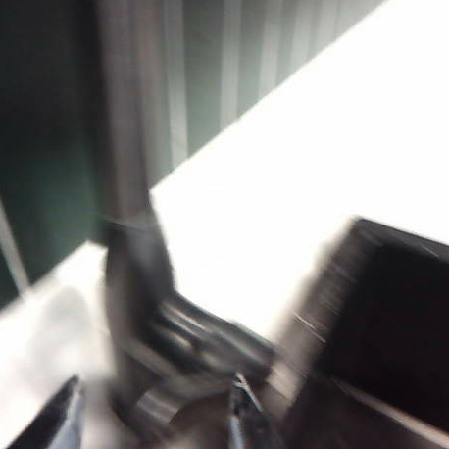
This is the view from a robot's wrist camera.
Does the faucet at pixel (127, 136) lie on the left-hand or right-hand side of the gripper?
Left
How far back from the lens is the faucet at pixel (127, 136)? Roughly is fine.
16 cm
